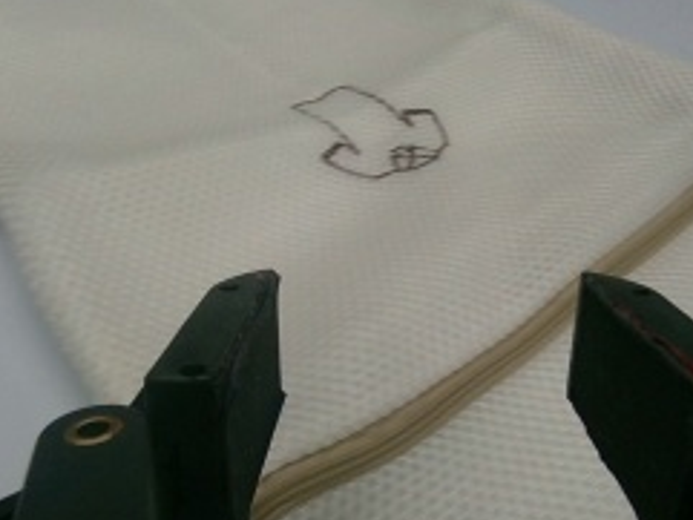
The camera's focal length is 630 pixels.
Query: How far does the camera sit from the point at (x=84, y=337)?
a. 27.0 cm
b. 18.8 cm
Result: b
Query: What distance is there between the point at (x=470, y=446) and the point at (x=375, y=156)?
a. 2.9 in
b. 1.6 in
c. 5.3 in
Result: c
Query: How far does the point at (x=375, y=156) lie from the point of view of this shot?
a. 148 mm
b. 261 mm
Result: b
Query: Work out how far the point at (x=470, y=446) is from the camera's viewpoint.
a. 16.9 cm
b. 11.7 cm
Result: a
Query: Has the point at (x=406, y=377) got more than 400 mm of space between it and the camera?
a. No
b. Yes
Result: a
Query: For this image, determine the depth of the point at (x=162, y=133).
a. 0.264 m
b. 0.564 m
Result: a
